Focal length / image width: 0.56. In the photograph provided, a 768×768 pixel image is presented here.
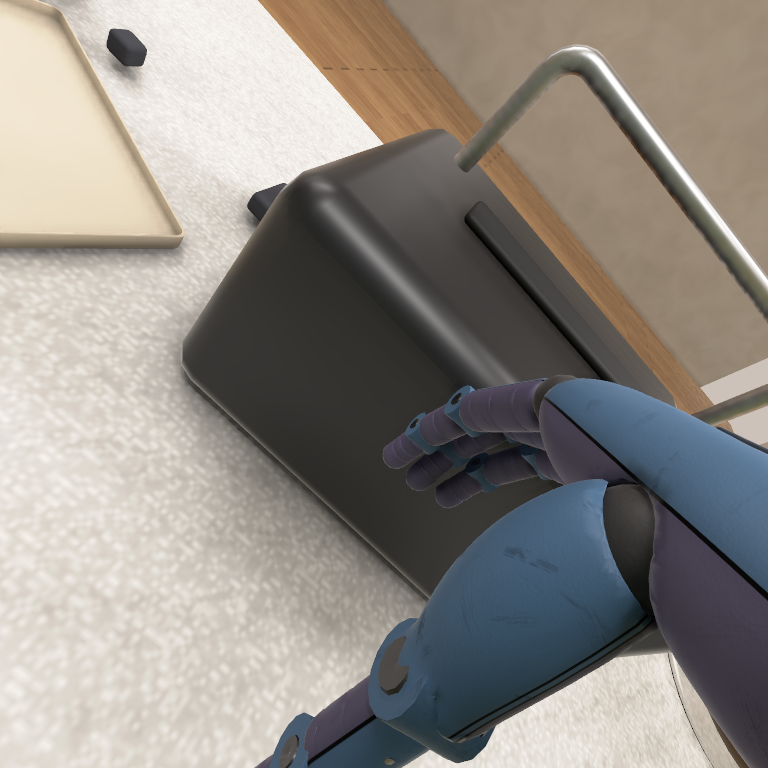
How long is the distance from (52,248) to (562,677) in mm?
438

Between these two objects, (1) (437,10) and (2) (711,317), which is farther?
(2) (711,317)

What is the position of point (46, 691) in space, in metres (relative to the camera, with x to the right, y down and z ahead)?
(-0.180, 0.164, 0.237)

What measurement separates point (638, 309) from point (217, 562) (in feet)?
22.007

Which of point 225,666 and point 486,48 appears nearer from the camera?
point 225,666

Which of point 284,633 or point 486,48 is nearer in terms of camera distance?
point 284,633

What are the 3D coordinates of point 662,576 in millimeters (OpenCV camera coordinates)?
(42, 29, 68)

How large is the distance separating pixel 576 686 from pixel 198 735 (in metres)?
0.425

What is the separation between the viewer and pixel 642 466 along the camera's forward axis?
0.081m

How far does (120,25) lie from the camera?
1.805 feet

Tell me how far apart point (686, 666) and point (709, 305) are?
6939 millimetres

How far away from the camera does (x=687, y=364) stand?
6.073 metres

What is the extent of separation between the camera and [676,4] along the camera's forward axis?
4301 millimetres

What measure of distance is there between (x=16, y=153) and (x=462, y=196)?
376 millimetres

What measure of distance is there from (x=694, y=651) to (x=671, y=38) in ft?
20.604

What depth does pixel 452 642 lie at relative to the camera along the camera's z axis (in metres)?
0.085

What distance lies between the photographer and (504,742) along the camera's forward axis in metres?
0.405

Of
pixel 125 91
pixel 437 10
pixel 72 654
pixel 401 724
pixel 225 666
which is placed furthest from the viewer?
pixel 437 10

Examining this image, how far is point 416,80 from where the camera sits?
440.4 cm

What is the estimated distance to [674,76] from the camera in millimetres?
4578

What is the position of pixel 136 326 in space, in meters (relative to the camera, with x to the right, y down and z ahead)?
(-0.207, -0.048, 0.370)

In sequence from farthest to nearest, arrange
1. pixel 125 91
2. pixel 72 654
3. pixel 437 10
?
pixel 437 10 → pixel 125 91 → pixel 72 654

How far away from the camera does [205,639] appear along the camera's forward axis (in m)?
0.294
